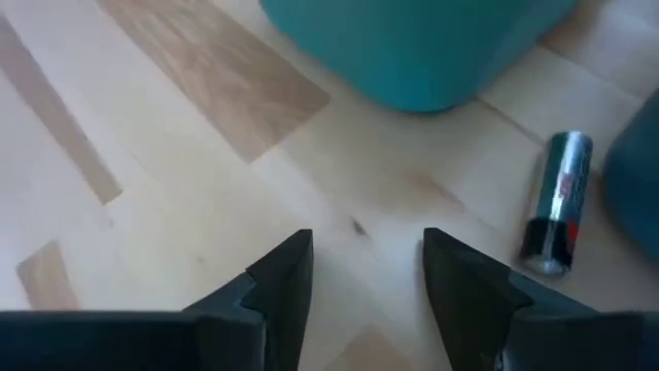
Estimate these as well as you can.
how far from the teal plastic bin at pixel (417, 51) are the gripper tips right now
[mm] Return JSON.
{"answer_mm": 62}
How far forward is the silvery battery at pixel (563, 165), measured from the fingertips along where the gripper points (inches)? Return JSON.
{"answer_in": 0.5}
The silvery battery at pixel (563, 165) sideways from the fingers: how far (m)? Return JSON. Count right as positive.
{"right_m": 0.068}
